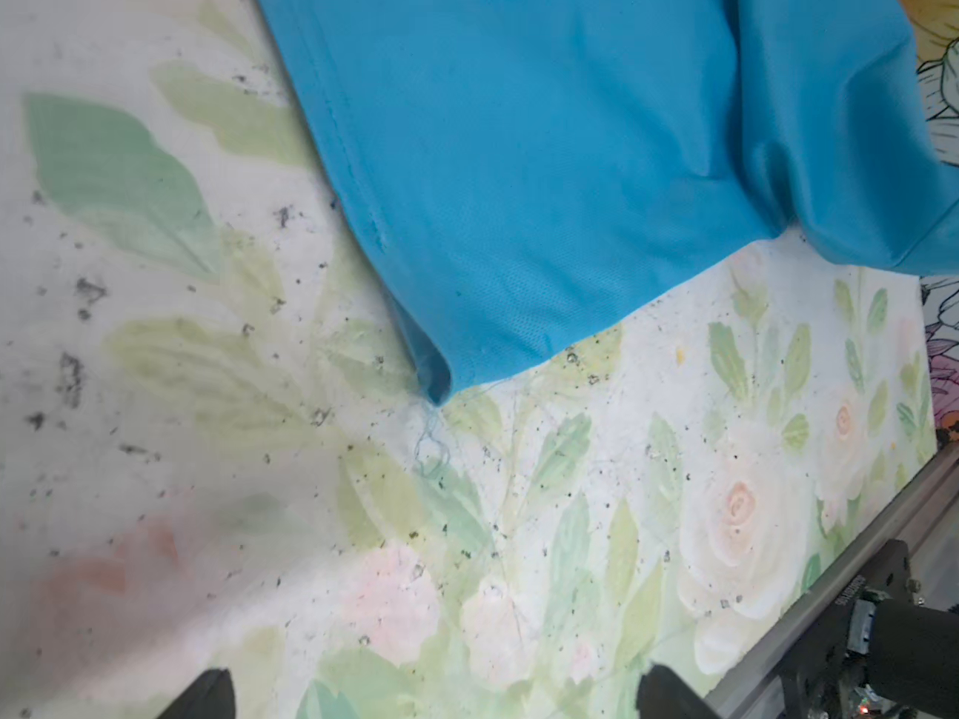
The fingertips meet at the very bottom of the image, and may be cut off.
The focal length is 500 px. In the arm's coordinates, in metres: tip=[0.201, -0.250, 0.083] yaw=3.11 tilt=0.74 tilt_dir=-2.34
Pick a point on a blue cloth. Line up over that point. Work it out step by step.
Blue cloth: at (562, 141)
Going straight down, the gripper lands at: (312, 604)
Offset right in the picture ~ 0.105 m
Offset up in the picture ~ 0.167 m
Picture right, in the arm's axes = (cos(yaw), sin(yaw)) = (cos(3.11), sin(3.11)) = (-1.000, 0.032)
Picture up, in the arm's axes = (-sin(yaw), cos(yaw)) = (-0.032, -1.000)
Move = offset right * picture right + offset up * picture up = 0.105 * (-1.000, 0.032) + 0.167 * (-0.032, -1.000) = (-0.110, -0.164) m
New position = tip + move = (0.201, -0.250) + (-0.110, -0.164) = (0.091, -0.414) m
Distance to move = sqrt((-0.110)**2 + (-0.164)**2) = 0.197 m
Lined up before the move (within 0.02 m)? 0.197 >= 0.02, so no
